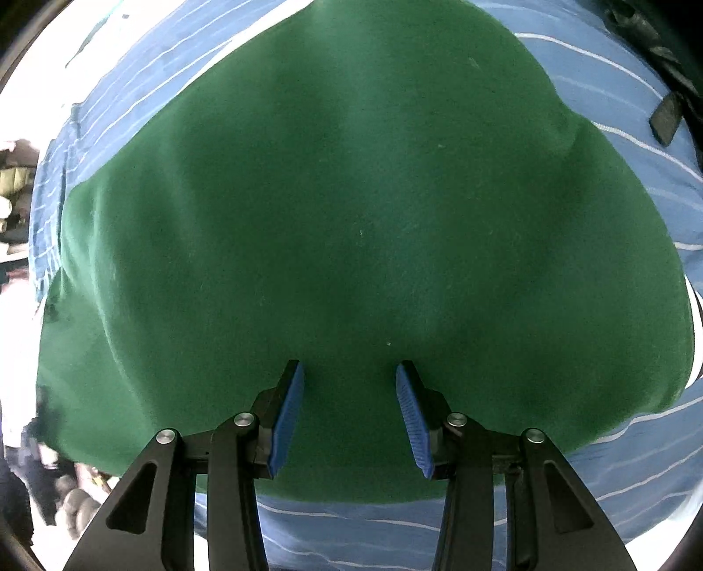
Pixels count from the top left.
Input: How far from the camera would you say point column 271, row 153 is?
(A) 11.6cm
(B) 7.7cm
Output: (A) 11.6cm
Input: how far away is point column 422, row 339 from the camera in this shot
(A) 30.3cm
(B) 18.1cm
(C) 10.9cm
Output: (C) 10.9cm
Input: how far away is point column 317, row 349 from the camera in this shot
(A) 6.3cm
(B) 11.7cm
(C) 1.8cm
(D) 3.4cm
Output: (B) 11.7cm
Input: Find the depth of point column 379, row 303.
(A) 1.3cm
(B) 5.4cm
(C) 2.6cm
(D) 11.1cm
Output: (D) 11.1cm
Input: So how far away from us is point column 254, row 314 in this picture?
(A) 12.2cm
(B) 20.9cm
Output: (A) 12.2cm
